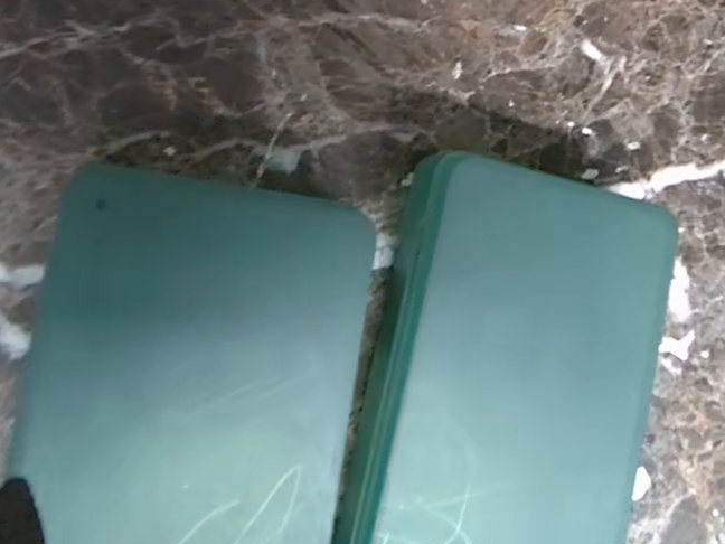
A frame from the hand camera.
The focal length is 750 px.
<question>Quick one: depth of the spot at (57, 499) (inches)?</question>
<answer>It's roughly 6.6 in from the lens.</answer>
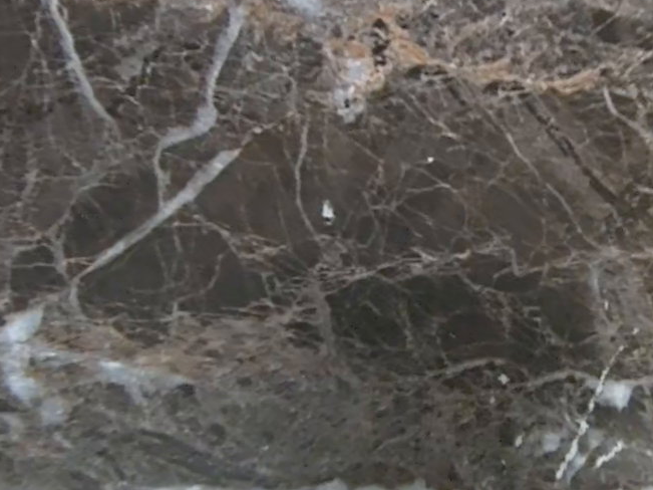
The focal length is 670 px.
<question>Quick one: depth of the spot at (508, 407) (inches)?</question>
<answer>It's roughly 6.1 in from the lens.</answer>
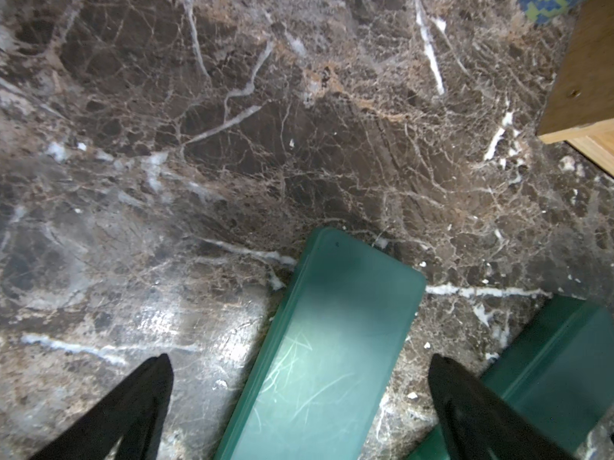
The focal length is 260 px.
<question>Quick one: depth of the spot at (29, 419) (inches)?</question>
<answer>It's roughly 5.0 in from the lens.</answer>
